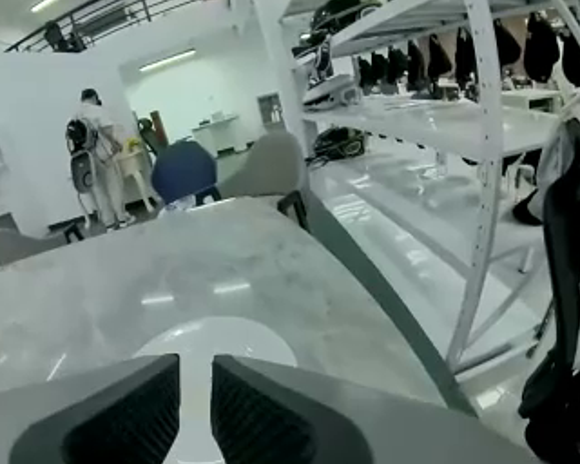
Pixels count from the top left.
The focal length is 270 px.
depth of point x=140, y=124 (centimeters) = 309.1
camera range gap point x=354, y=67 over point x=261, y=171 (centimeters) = 116.2
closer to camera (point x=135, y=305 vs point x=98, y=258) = point x=135, y=305
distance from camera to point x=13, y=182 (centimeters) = 257.5
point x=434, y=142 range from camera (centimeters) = 84.9
